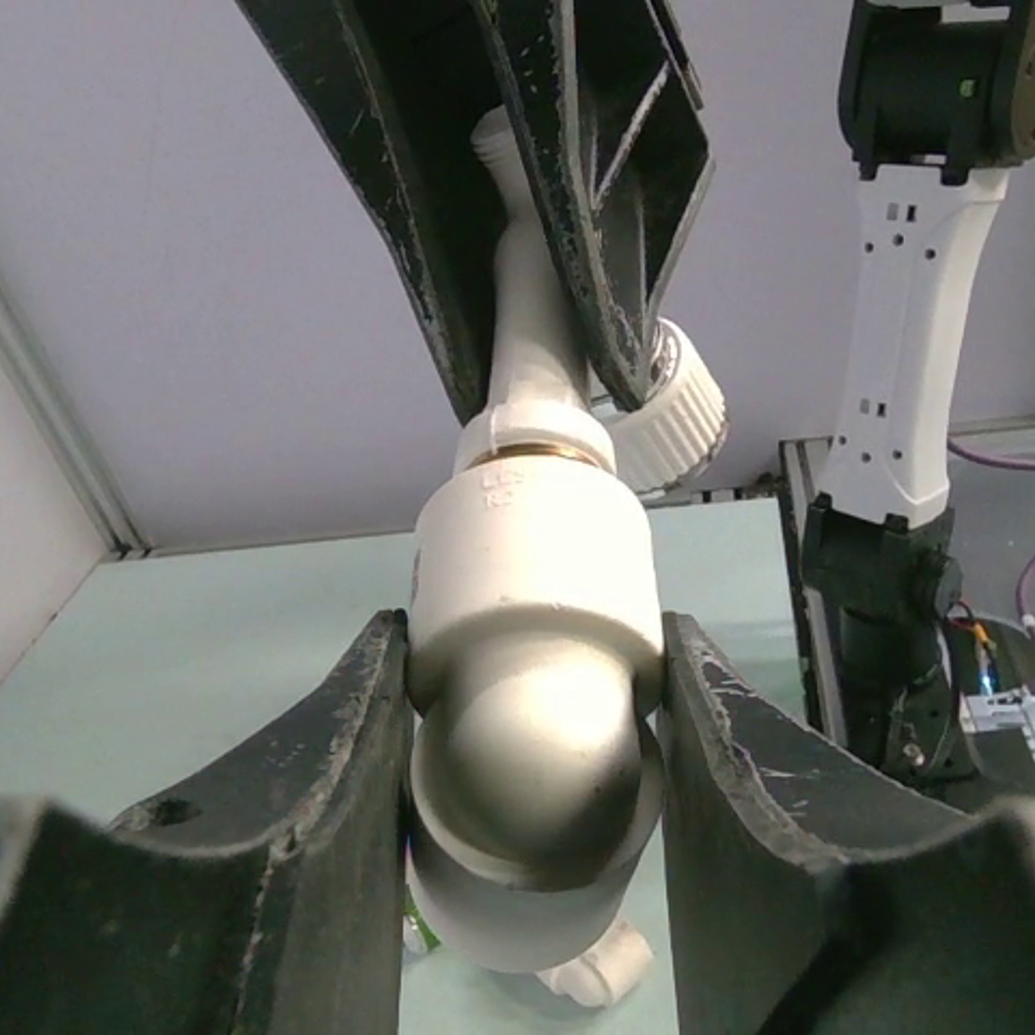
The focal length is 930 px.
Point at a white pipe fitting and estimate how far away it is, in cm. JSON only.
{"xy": [535, 594], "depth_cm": 12.0}
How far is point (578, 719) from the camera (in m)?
0.114
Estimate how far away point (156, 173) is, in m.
0.813
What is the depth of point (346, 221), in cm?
82.3
